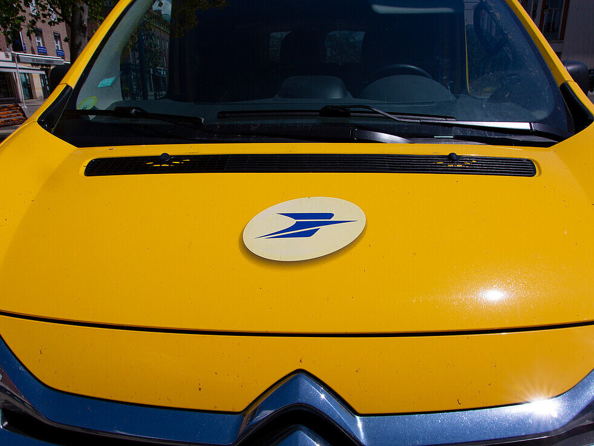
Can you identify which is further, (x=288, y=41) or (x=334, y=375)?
(x=288, y=41)

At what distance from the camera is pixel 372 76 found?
7.07 feet

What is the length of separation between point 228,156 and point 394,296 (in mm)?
783

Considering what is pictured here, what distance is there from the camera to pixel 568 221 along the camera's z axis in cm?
123

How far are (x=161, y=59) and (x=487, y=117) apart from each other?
1675mm

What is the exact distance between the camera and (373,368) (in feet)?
3.33

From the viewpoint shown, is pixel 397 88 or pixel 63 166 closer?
pixel 63 166

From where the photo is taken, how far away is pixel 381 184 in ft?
4.42

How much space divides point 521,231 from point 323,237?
53 centimetres

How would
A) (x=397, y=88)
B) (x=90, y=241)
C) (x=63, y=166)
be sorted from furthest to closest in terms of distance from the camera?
(x=397, y=88) → (x=63, y=166) → (x=90, y=241)

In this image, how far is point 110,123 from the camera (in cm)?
182

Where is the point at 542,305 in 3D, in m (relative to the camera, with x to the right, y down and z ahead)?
(0.59, 0.20, 1.07)

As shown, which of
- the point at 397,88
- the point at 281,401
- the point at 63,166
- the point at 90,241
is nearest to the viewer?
the point at 281,401

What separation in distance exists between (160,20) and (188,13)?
0.15 metres

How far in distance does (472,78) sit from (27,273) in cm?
198

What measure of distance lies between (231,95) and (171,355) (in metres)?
1.41

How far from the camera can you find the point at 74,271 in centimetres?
122

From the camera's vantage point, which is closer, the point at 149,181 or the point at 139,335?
the point at 139,335

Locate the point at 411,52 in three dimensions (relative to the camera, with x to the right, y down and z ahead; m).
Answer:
(0.56, -0.83, 2.19)

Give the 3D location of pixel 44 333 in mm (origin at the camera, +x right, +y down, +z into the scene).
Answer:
(-625, 274, 1137)

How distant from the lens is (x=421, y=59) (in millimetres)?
2176

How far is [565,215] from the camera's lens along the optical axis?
4.10 feet

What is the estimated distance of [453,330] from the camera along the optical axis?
40.9 inches
